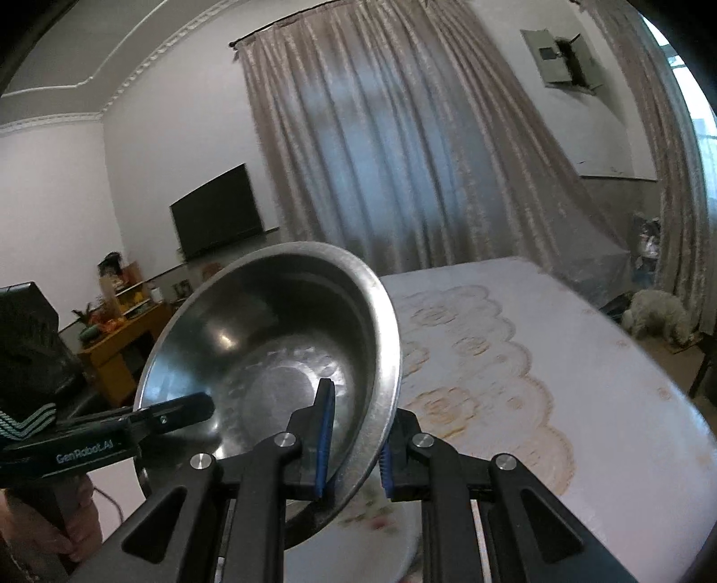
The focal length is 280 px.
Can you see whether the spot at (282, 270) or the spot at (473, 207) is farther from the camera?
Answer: the spot at (473, 207)
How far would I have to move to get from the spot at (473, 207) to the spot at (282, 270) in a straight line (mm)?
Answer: approximately 1770 millimetres
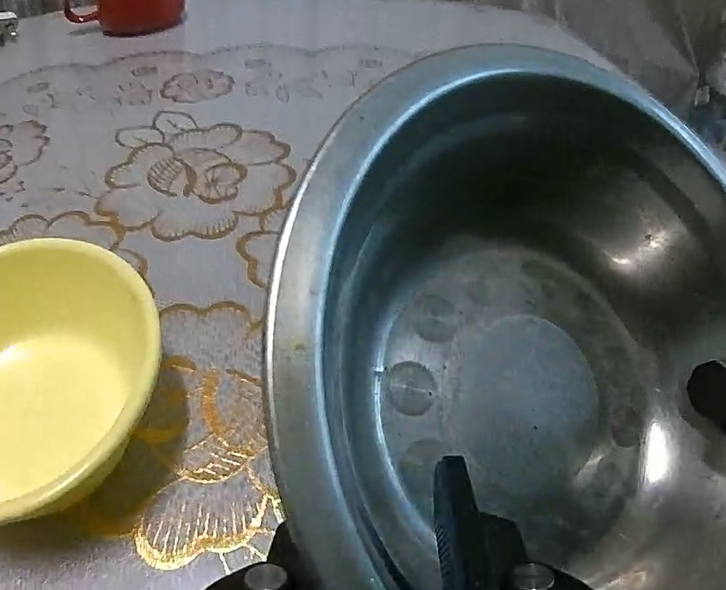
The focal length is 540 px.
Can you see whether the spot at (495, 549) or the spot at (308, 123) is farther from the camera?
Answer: the spot at (308, 123)
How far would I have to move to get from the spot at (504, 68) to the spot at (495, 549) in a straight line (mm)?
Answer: approximately 111 millimetres
